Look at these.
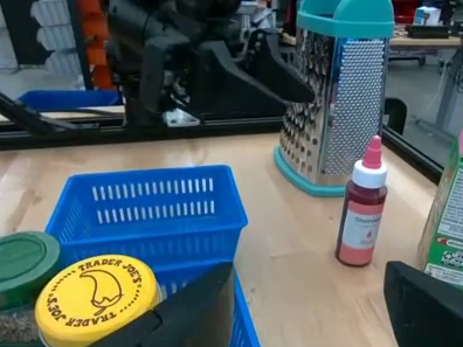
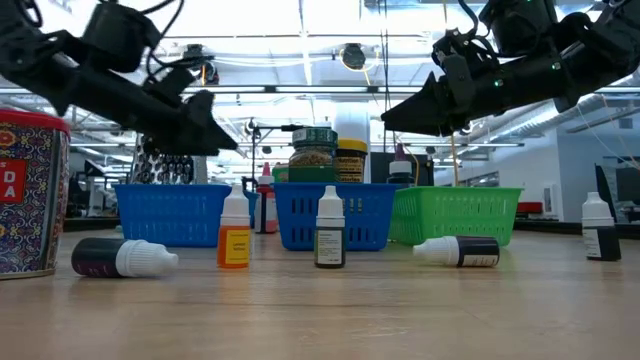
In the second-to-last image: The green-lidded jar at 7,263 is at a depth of 0.173 m.
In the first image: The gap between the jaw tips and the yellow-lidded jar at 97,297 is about 0.099 m.
